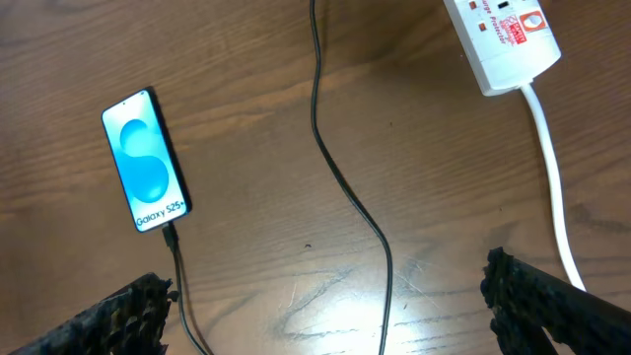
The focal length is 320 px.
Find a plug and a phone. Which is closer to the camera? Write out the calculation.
Plug: at (503, 28), depth ≈ 27.5 cm
Phone: at (150, 173), depth ≈ 36.5 cm
Compare the depths: 27.5 < 36.5
Closer: plug
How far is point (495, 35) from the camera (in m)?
0.277
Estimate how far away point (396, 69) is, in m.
0.320
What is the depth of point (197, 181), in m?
0.363
